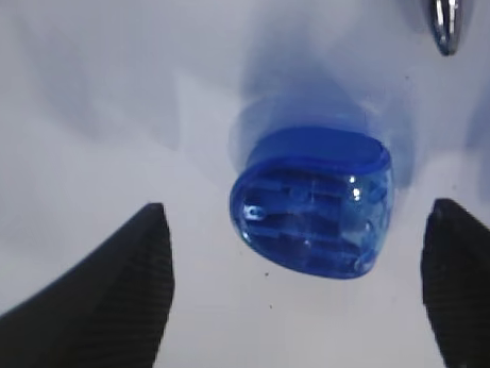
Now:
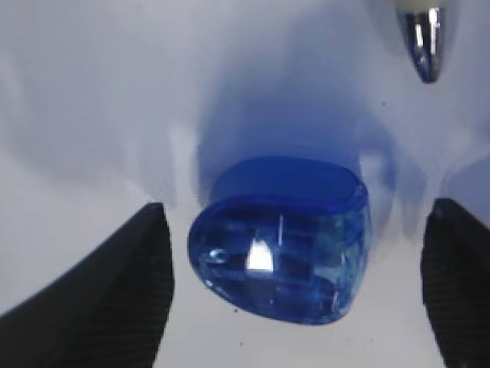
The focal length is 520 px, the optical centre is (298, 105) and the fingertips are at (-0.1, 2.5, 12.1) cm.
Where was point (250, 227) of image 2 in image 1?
[285, 187]
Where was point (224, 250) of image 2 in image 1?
[262, 208]
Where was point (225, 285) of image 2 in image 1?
[261, 241]
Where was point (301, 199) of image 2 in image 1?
[331, 162]
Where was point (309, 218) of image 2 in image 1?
[338, 179]
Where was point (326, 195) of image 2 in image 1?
[353, 159]
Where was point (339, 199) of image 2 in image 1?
[365, 162]
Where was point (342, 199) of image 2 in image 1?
[368, 162]
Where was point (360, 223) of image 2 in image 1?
[384, 185]
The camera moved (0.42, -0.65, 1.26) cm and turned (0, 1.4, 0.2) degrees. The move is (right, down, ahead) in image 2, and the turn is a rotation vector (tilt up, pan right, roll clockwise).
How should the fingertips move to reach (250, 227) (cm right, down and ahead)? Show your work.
Same point in image 1: (285, 187)
Lens distortion: small
With the camera's turn undone = (285, 187) rotated by (0, -1.4, -0.2) degrees = (273, 187)
Shift in y = 187 - 227 = -40 px
Pixels from centre = 187 - 105 = 82 px
Depth = (focal length * move down - pixels from centre * move ahead) / shift = (520 * (-0.65) - 82 * 1.26) / (-40) = (-338 - 103.32) / (-40) = -441.32 / (-40) = 11.0 cm
Right of the camera = (x - centre x) * depth / focal length = (250 - 298) * 11.0 / 520 = -1.0 cm
Down from the camera = (y - centre y) * depth / focal length = (227 - 105) * 11.0 / 520 = 2.6 cm
From the fingertips = (right, down, depth) - fingertips = (-1.0, 2.6, 11.0) - (-0.1, 2.5, 12.1) = (-0.9, 0.1, -1.1) cm
If I closed now, would that point be between the fingertips? yes
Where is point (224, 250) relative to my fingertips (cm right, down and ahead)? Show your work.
Same point in image 1: (262, 208)
Lens distortion: small
With the camera's turn undone = (262, 208) rotated by (0, -1.4, -0.2) degrees = (250, 208)
Shift in y = 208 - 250 = -42 px
Pixels from centre = 208 - 105 = 103 px
Depth = (focal length * move down - pixels from centre * move ahead) / shift = (520 * (-0.65) - 103 * 1.26) / (-42) = (-338 - 129.78) / (-42) = -467.78 / (-42) = 11.1 cm
Right of the camera = (x - centre x) * depth / focal length = (224 - 298) * 11.1 / 520 = -1.6 cm
Down from the camera = (y - centre y) * depth / focal length = (250 - 105) * 11.1 / 520 = 3.1 cm
From the fingertips = (right, down, depth) - fingertips = (-1.6, 3.1, 11.1) - (-0.1, 2.5, 12.1) = (-1.5, 0.6, -1.0) cm
If I closed now, would that point be between the fingertips? yes
